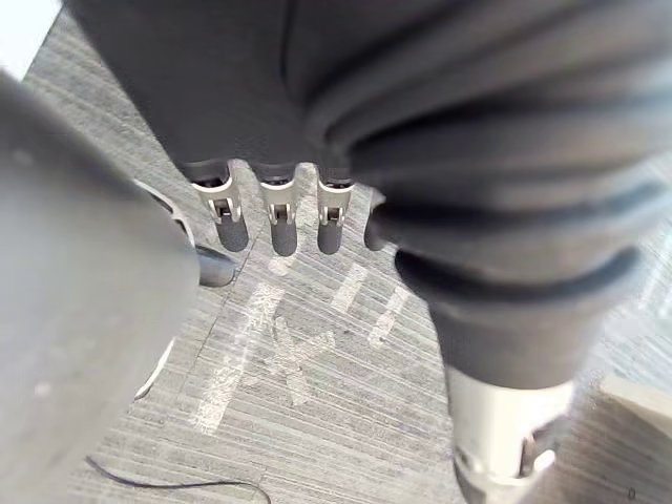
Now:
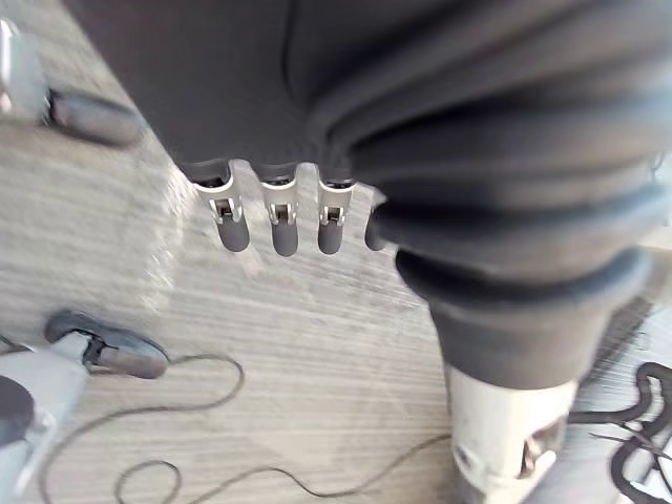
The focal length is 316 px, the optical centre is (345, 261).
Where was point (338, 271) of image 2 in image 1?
[379, 389]
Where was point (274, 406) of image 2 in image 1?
out of view
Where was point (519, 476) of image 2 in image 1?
on the gripper
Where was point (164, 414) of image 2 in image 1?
out of view
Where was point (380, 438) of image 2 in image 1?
out of view
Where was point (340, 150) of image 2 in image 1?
on the gripper
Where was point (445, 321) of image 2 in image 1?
on the gripper
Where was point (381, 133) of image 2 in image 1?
on the gripper
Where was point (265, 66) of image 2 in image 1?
on the gripper
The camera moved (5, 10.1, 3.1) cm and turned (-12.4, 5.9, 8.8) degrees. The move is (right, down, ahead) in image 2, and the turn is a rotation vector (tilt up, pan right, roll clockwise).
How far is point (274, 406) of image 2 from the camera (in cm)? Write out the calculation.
Same point in image 1: out of view, so can't triangulate
Estimated depth ≈ 81.3 cm
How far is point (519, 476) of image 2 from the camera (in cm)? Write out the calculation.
Same point in image 1: it moves with the camera, so can't triangulate
Estimated depth ≈ 7.5 cm
